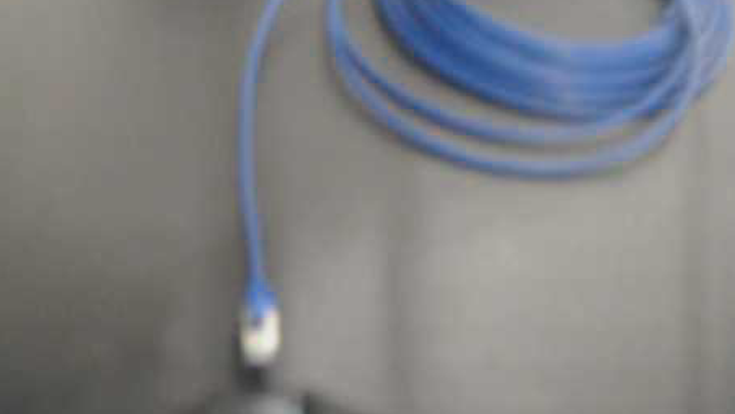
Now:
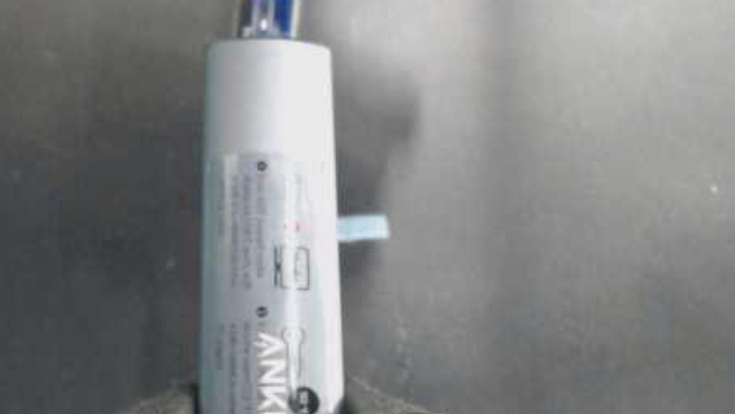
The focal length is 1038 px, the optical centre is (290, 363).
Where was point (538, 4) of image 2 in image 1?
[412, 325]
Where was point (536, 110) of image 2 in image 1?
[413, 385]
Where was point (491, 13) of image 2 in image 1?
[383, 330]
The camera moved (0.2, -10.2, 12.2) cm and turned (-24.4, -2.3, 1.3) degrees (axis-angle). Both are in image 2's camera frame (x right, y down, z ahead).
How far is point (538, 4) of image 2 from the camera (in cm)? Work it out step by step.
In image 1: (412, 325)
Lens distortion: small
With the camera's turn undone = (412, 325) rotated by (24.4, 2.3, -1.3) degrees = (466, -160)
Parallax in y = -160 - 4 = -164 px
Pixels from centre = -160 - 363 = -523 px
Depth = (focal length * move down - pixels from centre * move ahead) / parallax = (1038 * (-10.2) - (-523) * 12.2) / (-164) = (-10587.6 - (-6380.6)) / (-164) = -4207 / (-164) = 25.7 cm
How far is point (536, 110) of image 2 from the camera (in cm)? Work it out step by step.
In image 1: (413, 385)
Lens distortion: small
With the camera's turn undone = (413, 385) rotated by (24.4, 2.3, -1.3) degrees = (464, -87)
Parallax in y = -87 - 110 = -197 px
Pixels from centre = -87 - 363 = -450 px
Depth = (focal length * move down - pixels from centre * move ahead) / parallax = (1038 * (-10.2) - (-450) * 12.2) / (-197) = (-10587.6 - (-5490)) / (-197) = -5097.6 / (-197) = 25.9 cm
